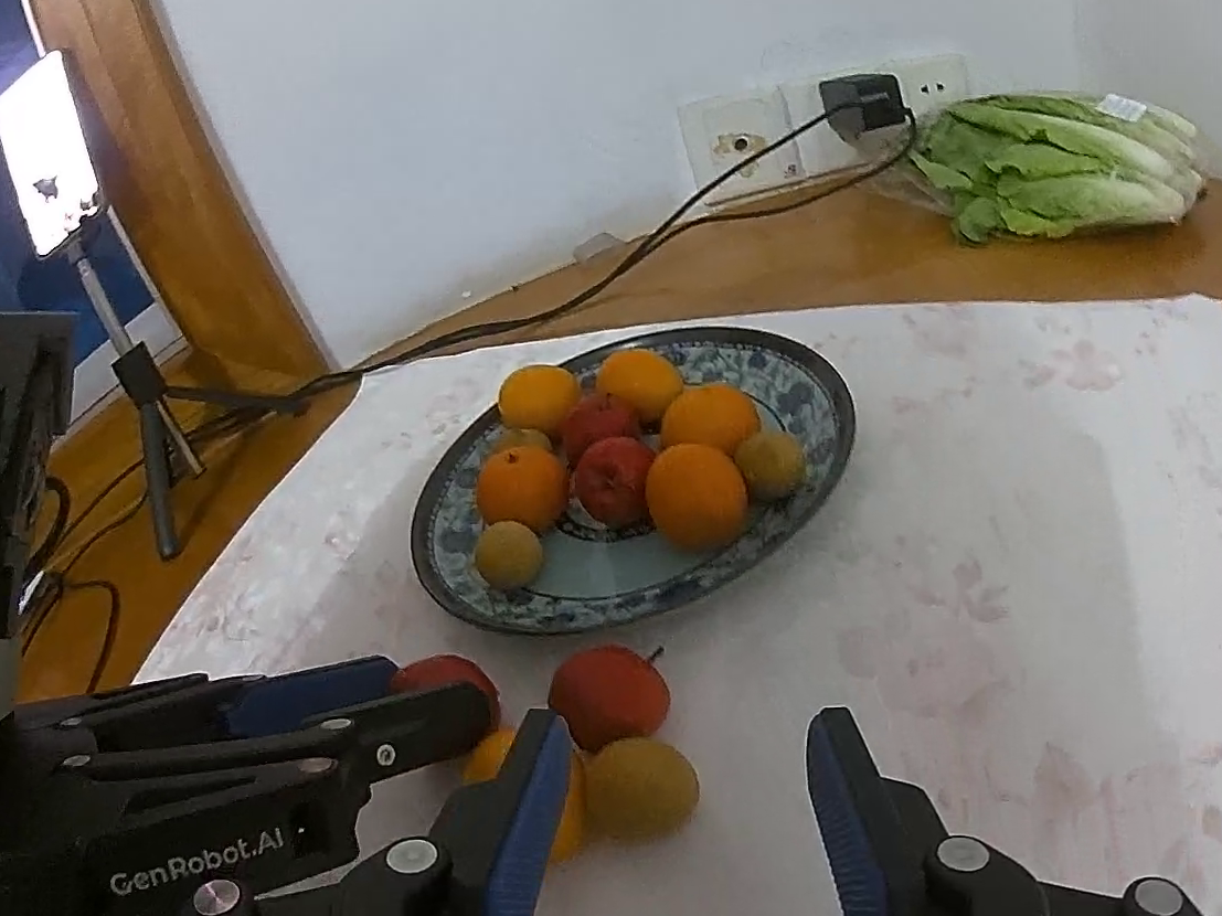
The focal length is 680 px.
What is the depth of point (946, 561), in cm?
20.0
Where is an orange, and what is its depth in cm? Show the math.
Pixel: (693, 480)
Edge pixels: (697, 444), (697, 551)
Apparent size = 551 - 444 = 107 px
Physical size ≈ 3.4 cm
Distance = focal length * physical size / apparent size = 680 * 3.4 / 107 = 21.6 cm
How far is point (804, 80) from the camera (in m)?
0.443
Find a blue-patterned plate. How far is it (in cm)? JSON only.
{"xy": [602, 579], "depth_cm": 22.6}
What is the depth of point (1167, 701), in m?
0.145
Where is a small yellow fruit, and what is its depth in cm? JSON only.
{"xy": [510, 554], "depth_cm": 22.2}
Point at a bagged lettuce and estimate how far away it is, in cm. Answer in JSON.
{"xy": [1024, 166], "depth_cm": 33.6}
